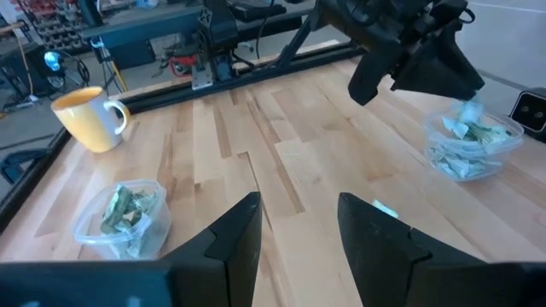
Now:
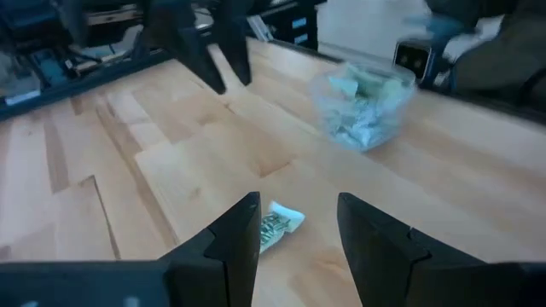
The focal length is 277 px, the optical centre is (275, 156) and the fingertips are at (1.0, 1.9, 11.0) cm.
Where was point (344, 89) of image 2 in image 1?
[454, 129]
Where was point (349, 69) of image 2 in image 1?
[463, 114]
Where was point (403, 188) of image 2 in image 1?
[488, 219]
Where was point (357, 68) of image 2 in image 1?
[471, 114]
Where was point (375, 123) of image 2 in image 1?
[476, 161]
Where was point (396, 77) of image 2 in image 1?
[506, 127]
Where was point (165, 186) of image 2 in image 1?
[296, 170]
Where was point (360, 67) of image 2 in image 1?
[474, 113]
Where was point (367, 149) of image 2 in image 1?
[463, 180]
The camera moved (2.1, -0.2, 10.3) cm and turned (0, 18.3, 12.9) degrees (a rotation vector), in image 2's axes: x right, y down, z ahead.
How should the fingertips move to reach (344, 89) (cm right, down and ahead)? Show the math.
Match in image 1: (454, 129)
Lens distortion: small
Corrected for the turn = (454, 129) rotated by (0, -18.3, -12.9) degrees = (339, 107)
Parallax in y = 107 - 89 = 18 px
Pixels from centre = 107 - 156 = -49 px
Depth = (focal length * move down - pixels from centre * move ahead) / parallax = (277 * (-0.2) - (-49) * 10.3) / 18 = (-55.4 - (-504.7)) / 18 = 449.3 / 18 = 25.0 cm
Right of the camera = (x - centre x) * depth / focal length = (344 - 275) * 25.0 / 277 = 6.2 cm
Down from the camera = (y - centre y) * depth / focal length = (89 - 156) * 25.0 / 277 = -6.0 cm
From the fingertips = (right, down, depth) - fingertips = (6.2, -6.0, 25.0) - (1.0, 1.9, 11.0) = (5.2, -7.9, 14.0) cm
Between the fingers? no
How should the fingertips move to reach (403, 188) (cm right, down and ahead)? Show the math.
Match in image 1: (488, 219)
Lens distortion: small, but the point shifts too little to triangulate reliably
Estimated depth: about 23.0 cm
Right of the camera = (x - centre x) * depth / focal length = (403 - 275) * 23.0 / 277 = 10.6 cm
Down from the camera = (y - centre y) * depth / focal length = (188 - 156) * 23.0 / 277 = 2.7 cm
From the fingertips = (right, down, depth) - fingertips = (10.6, 2.7, 23.0) - (1.0, 1.9, 11.0) = (9.6, 0.8, 12.0) cm
Between the fingers? no
